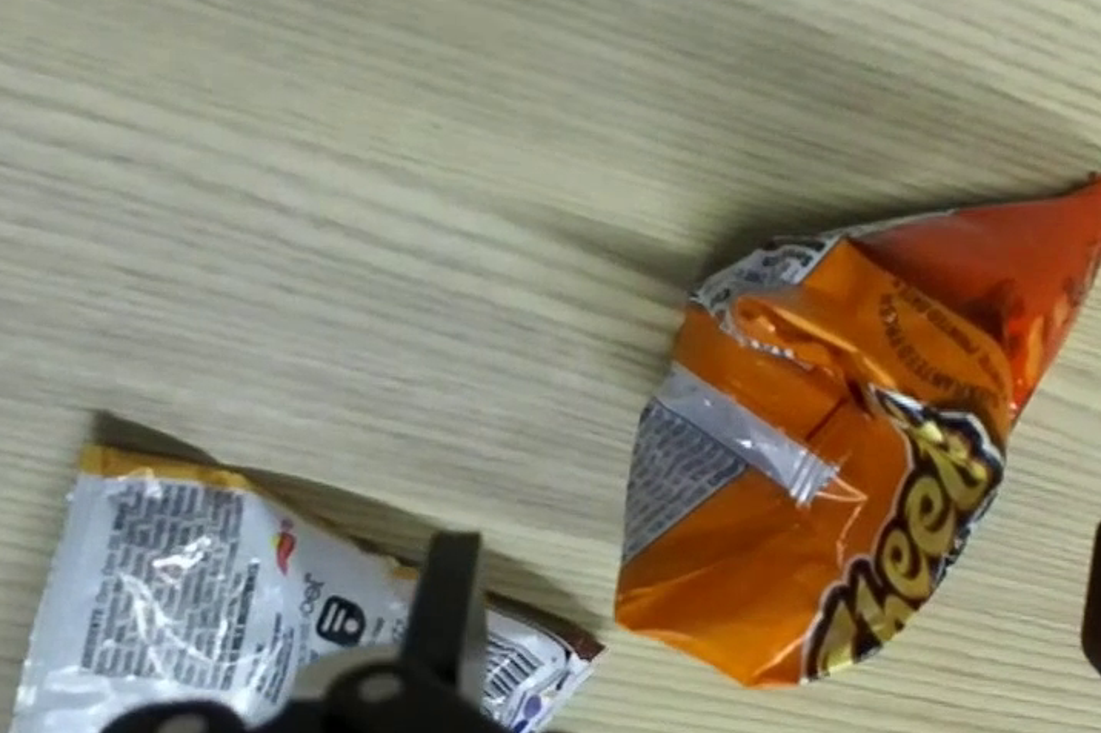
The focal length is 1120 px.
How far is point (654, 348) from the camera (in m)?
0.245
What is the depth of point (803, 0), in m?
0.210
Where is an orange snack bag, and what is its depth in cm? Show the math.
Pixel: (869, 338)
Endpoints: (718, 667), (925, 214)
Size in pixels = √((925 − 718)² + (667 − 214)²) = 498 px
Physical size ≈ 9.3 cm
Depth = focal length × physical size ÷ size in pixels = 1120 × 9.3 ÷ 498 = 20.9 cm
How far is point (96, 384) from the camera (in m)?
0.227
